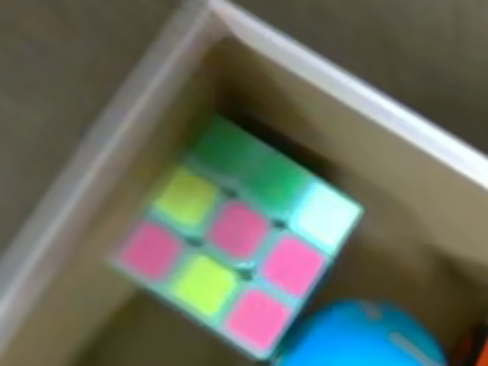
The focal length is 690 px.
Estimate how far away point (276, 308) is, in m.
0.23
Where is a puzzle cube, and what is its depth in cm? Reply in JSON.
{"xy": [236, 234], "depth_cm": 22.9}
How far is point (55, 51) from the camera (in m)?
0.29
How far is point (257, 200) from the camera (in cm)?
23.2
